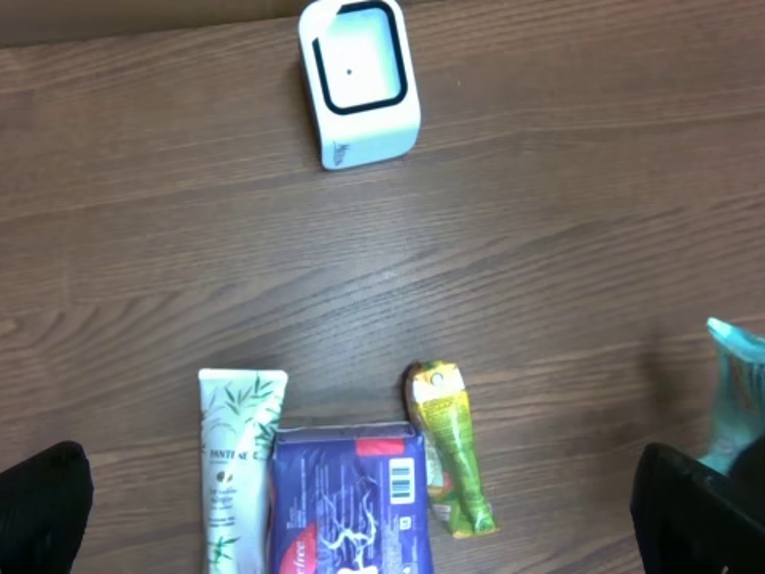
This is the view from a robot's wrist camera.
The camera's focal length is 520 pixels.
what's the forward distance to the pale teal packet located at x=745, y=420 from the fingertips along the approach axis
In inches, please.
It's 7.8 inches.

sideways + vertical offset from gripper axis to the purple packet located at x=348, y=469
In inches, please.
In the gripper's own frame, pointing the fingers straight at the purple packet located at x=348, y=469 calls for a shift of 0.1 inches left and 8.8 inches down.

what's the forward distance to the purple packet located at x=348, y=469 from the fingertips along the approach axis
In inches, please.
It's 8.7 inches.

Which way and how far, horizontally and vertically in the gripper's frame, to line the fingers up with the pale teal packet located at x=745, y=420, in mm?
The in-plane displacement from the gripper axis to the pale teal packet located at x=745, y=420 amounts to 263 millimeters right and 158 millimeters down.

